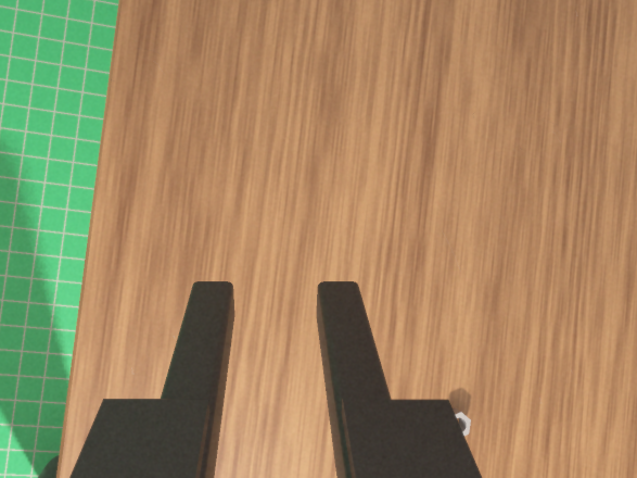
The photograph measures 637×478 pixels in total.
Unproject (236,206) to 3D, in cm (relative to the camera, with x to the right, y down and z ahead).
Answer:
(-4.3, -1.7, 23.6)

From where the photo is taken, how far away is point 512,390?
0.275 m

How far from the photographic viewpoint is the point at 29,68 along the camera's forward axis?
85.8 centimetres

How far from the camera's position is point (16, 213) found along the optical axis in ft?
2.782

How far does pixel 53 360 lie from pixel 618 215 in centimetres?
93.3

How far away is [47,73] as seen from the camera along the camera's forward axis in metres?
0.866

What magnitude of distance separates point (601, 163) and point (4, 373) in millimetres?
993

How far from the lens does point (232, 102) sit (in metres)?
0.236

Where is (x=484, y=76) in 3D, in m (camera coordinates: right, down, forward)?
(0.093, -0.092, 0.273)

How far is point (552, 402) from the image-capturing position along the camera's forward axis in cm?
28.1

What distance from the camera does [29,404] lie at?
0.850 metres

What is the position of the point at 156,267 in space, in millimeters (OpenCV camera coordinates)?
(-81, 14, 225)

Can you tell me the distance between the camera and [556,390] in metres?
0.282

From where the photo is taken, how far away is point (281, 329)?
0.791ft
